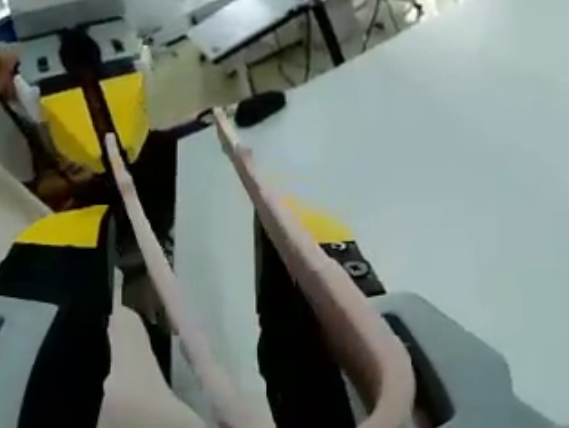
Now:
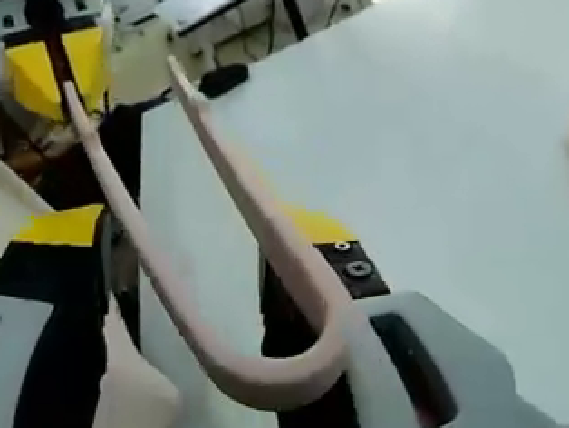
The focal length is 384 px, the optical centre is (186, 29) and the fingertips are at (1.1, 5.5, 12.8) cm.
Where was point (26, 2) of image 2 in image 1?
[61, 43]
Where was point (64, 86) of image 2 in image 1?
[104, 138]
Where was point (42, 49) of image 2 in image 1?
[79, 97]
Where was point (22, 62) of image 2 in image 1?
[59, 111]
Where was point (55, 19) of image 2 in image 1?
[91, 60]
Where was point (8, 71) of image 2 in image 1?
[43, 117]
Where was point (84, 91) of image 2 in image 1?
[125, 143]
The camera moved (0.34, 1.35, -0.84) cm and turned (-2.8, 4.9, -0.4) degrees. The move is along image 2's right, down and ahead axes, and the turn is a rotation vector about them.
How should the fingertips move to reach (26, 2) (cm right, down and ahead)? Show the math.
Same point in image 1: (61, 43)
Lens distortion: too large to triangulate
Depth ≈ 23.7 cm
Right of the camera ≈ -10.5 cm
Down from the camera ≈ -1.8 cm
Offset = (right, down, depth) − fingertips = (-10.5, -1.8, 23.7) − (1.1, 5.5, 12.8) = (-11.6, -7.3, 10.9) cm
Between the fingers? no
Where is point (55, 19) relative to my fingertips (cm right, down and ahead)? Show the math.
Same point in image 1: (91, 60)
Lens distortion: too large to triangulate
Depth ≈ 23.1 cm
Right of the camera ≈ -8.2 cm
Down from the camera ≈ -0.7 cm
Offset = (right, down, depth) − fingertips = (-8.2, -0.7, 23.1) − (1.1, 5.5, 12.8) = (-9.3, -6.2, 10.3) cm
Between the fingers? no
